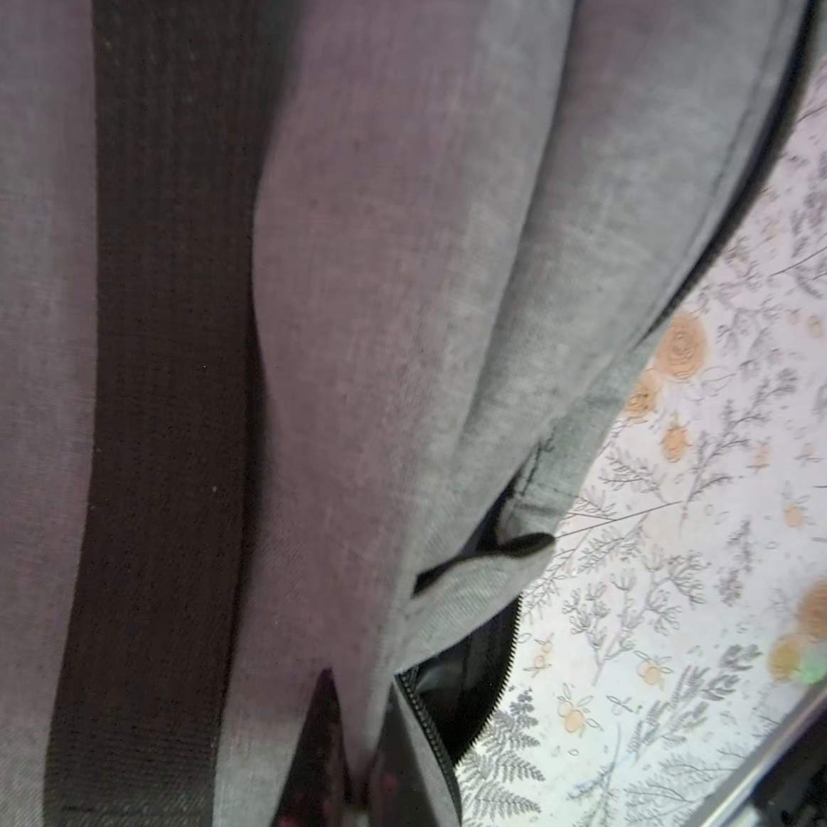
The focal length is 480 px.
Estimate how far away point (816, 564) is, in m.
0.319
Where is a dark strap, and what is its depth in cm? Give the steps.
Position in the image: (178, 67)
Edges: (96, 396), (247, 405)
Size in the image = √((247 - 96)² + (405 - 396)²) = 151 px
True size ≈ 2.8 cm
Distance = focal length · true size / size in the image = 480 · 2.8 / 151 = 8.9 cm
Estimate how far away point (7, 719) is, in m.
0.102
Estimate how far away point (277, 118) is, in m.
0.083
